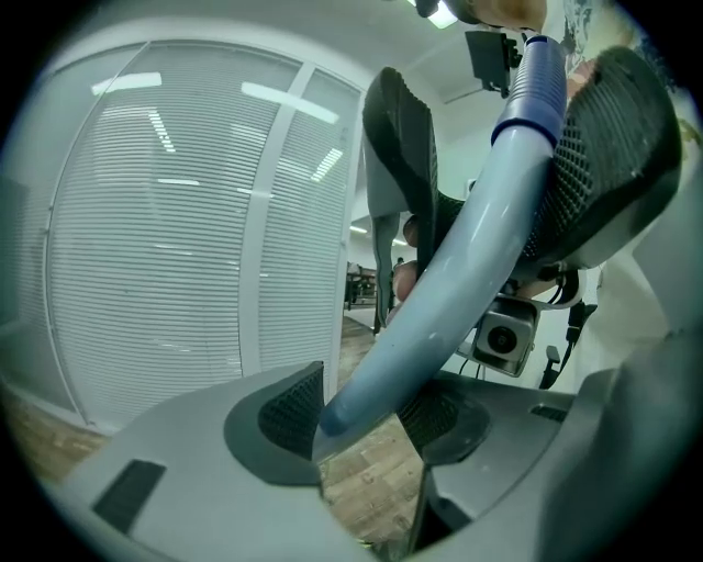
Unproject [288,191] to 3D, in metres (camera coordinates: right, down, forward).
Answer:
(-0.349, -0.459, 0.765)

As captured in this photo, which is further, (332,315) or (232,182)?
(332,315)

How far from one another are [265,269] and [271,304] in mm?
178

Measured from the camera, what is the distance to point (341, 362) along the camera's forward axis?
1.889 m

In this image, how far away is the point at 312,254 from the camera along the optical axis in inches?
34.50

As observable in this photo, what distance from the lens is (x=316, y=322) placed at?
0.921 m

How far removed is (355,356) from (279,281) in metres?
1.691

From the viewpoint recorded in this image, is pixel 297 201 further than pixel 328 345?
No

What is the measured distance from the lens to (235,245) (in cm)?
65.8

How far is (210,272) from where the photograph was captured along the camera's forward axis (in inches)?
23.76

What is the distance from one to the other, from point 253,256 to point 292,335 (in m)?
0.459

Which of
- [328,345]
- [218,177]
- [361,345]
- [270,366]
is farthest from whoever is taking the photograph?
[361,345]

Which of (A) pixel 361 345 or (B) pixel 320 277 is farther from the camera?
(A) pixel 361 345

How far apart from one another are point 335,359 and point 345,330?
2070mm

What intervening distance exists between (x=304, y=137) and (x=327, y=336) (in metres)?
1.192

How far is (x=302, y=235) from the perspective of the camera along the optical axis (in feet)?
2.742

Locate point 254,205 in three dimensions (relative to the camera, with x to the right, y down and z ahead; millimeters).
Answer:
(-483, -354, 681)

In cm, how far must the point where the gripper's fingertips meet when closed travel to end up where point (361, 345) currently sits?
254.8

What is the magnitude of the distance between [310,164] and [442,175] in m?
1.377

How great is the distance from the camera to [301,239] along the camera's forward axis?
0.834 m

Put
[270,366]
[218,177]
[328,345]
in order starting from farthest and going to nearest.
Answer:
[328,345]
[270,366]
[218,177]

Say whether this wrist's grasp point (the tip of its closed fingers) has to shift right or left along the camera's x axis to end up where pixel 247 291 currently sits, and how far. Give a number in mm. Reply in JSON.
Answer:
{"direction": "left", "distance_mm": 518}

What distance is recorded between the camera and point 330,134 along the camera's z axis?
84.3 centimetres

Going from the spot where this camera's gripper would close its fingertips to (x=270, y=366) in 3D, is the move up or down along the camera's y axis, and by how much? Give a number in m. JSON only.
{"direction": "down", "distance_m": 0.414}

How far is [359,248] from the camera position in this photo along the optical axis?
4.582m

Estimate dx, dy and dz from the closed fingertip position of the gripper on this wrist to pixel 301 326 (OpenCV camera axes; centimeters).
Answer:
(-30.7, 20.4, 76.1)

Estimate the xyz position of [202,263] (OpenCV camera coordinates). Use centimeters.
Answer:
(-67.9, -7.1, 58.1)
